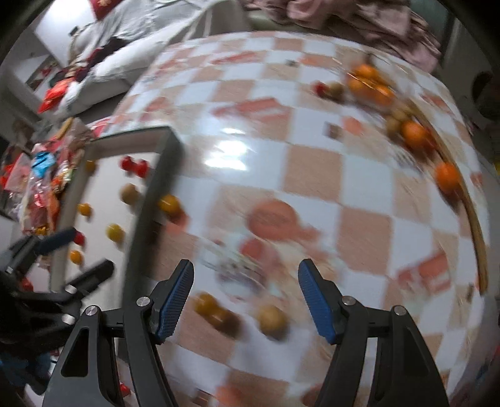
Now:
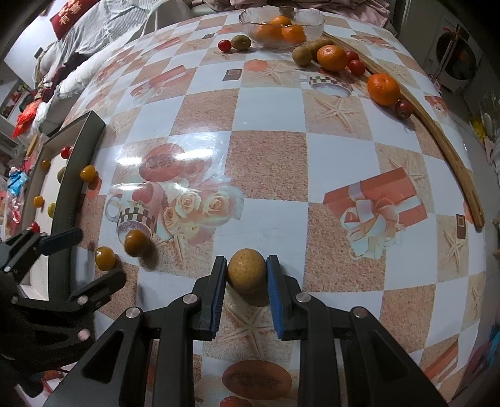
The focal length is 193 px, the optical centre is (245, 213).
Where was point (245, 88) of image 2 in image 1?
[349, 156]
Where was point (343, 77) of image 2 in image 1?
[417, 154]
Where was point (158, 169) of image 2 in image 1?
[269, 227]
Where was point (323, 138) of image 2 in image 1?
[403, 223]
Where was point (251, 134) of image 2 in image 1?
[355, 211]
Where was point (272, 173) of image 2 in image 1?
[368, 251]
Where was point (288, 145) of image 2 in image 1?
[380, 227]
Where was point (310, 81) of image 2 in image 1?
[396, 158]
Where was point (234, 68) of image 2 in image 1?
[332, 122]
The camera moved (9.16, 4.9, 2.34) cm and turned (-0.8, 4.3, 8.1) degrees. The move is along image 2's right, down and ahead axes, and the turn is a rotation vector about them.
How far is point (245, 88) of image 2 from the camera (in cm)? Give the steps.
Match in image 1: (349, 156)
Lens distortion: too large to triangulate
Depth ≈ 17.5 cm
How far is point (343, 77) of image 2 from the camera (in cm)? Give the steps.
Match in image 1: (417, 154)
Lens distortion: too large to triangulate
Depth ≈ 16.4 cm
